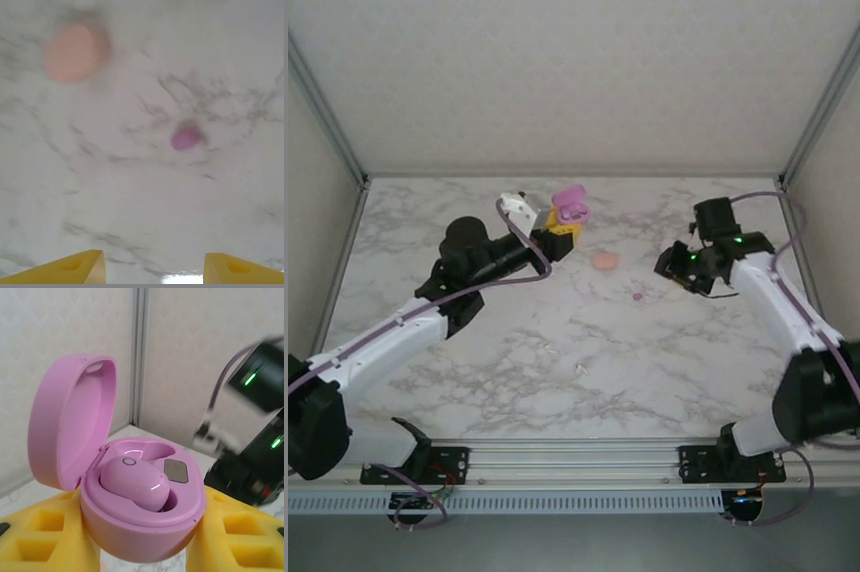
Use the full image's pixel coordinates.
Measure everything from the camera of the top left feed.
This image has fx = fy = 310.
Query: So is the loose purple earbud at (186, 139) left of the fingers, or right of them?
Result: right
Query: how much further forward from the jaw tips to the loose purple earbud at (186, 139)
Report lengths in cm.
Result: 14.0
